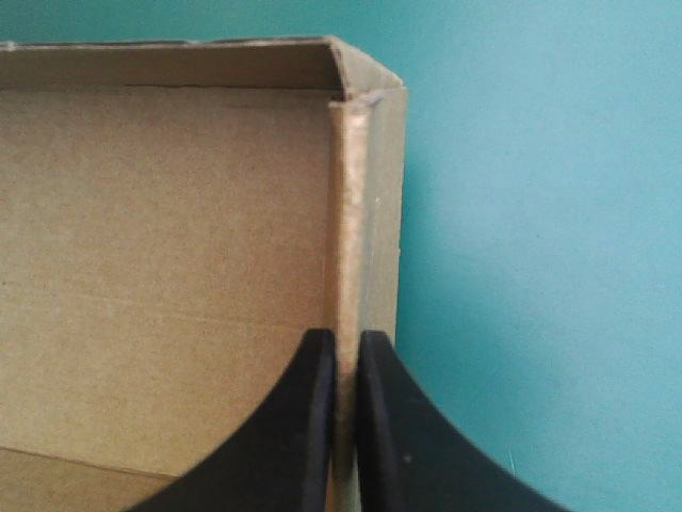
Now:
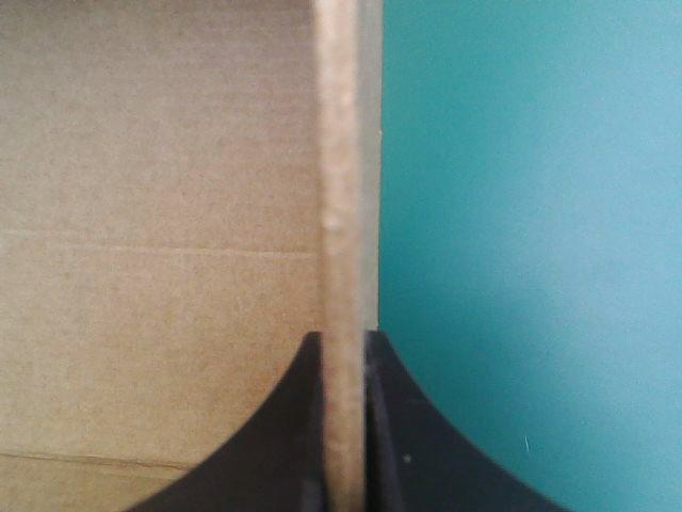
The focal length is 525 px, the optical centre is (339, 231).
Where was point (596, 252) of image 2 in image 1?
[619, 147]
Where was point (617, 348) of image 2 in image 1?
[647, 297]
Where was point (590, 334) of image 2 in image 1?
[607, 277]
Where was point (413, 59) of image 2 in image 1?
out of view
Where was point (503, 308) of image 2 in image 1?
[472, 240]
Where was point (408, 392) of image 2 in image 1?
on the gripper
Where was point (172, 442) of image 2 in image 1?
out of view
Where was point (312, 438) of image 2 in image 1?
on the gripper
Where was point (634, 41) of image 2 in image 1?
out of view
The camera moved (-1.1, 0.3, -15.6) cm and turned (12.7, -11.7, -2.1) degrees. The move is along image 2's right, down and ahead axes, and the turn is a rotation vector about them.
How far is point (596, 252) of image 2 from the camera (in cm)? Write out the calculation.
Match in image 1: (619, 147)
Lens distortion: small
With the camera's turn undone = (619, 147) rotated by (-12.7, 11.7, 2.1) degrees = (774, 275)
Shift in x = 774 − 596 = 178 px
Pixels from centre = 774 − 339 = 435 px
Depth = (focal length × move right − pixels from centre × move ahead) / shift = (525 × (-1.1) − 435 × (-15.6)) / 178 = (-577.5 − (-6786)) / 178 = 6208.5 / 178 = 34.9 cm
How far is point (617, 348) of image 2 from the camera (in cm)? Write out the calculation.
Match in image 1: (647, 297)
Lens distortion: small
With the camera's turn undone = (647, 297) rotated by (-12.7, 11.7, 2.1) degrees = (836, 460)
Shift in x = 836 − 617 = 219 px
Pixels from centre = 836 − 339 = 497 px
Depth = (focal length × move right − pixels from centre × move ahead) / shift = (525 × (-1.1) − 497 × (-15.6)) / 219 = (-577.5 − (-7753.2)) / 219 = 7175.7 / 219 = 32.8 cm
